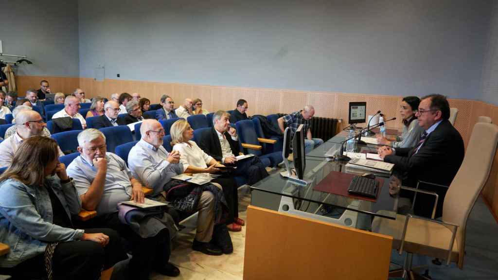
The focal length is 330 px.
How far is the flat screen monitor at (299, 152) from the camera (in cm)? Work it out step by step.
Opposite edges: (299, 125), (302, 179)
Real size ~ 36.4 cm
Apparent size = sqrt((302 - 299)**2 + (179 - 125)**2) = 54 px
Distance from the camera = focal length * real size / apparent size = 330 * 36.4 / 54 = 222.4 cm
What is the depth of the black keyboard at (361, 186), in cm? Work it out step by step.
Opposite edges: (347, 189), (378, 189)
Real size ~ 19.6 cm
Apparent size = 378 - 347 = 31 px
Distance from the camera = focal length * real size / apparent size = 330 * 19.6 / 31 = 208.6 cm
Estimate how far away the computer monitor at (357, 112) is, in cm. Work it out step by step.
Opposite edges: (357, 101), (357, 123)
Real size ~ 33.9 cm
Apparent size = 123 - 101 = 22 px
Distance from the camera = focal length * real size / apparent size = 330 * 33.9 / 22 = 508.5 cm
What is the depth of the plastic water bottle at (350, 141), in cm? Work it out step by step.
Opposite edges: (352, 126), (349, 151)
Real size ~ 28.7 cm
Apparent size = sqrt((352 - 349)**2 + (151 - 126)**2) = 25 px
Distance from the camera = focal length * real size / apparent size = 330 * 28.7 / 25 = 378.8 cm
